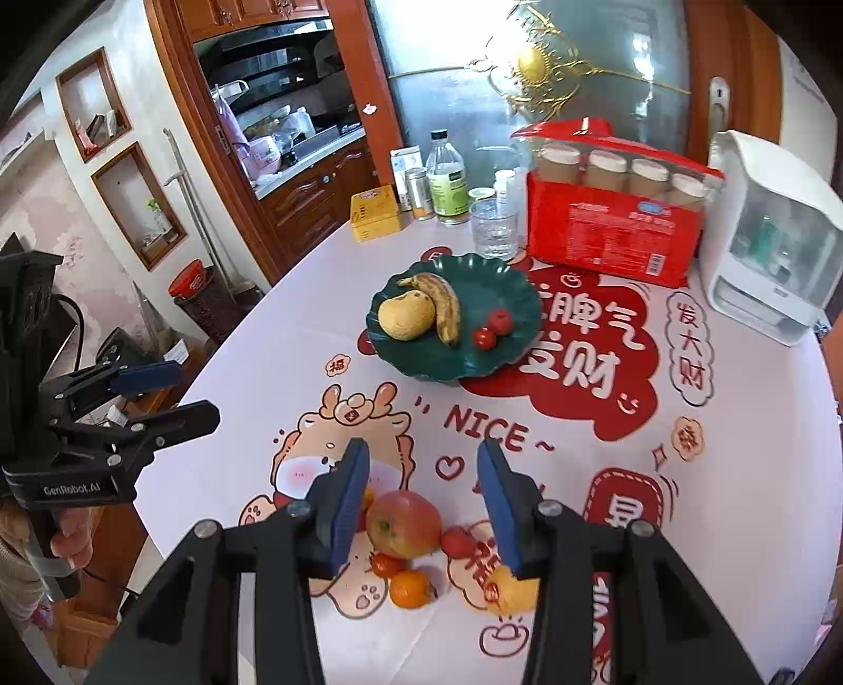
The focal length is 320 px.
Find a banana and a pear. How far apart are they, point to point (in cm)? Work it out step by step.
Banana: at (445, 306), depth: about 41.5 cm
Pear: at (407, 316), depth: about 39.9 cm
Gap across the image: about 5.2 cm
Depth gap = 41.5 - 39.9 = 1.6 cm
Straight-line distance = sqrt(gap across the image^2 + depth gap^2) = sqrt(5.2^2 + 1.6^2) = 5.4 cm
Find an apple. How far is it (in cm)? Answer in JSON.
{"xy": [403, 522], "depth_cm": 24.8}
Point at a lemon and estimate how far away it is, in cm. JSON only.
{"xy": [514, 594], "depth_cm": 20.0}
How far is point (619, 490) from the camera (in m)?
0.270
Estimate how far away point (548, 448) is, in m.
0.318
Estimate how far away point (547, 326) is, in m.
0.416
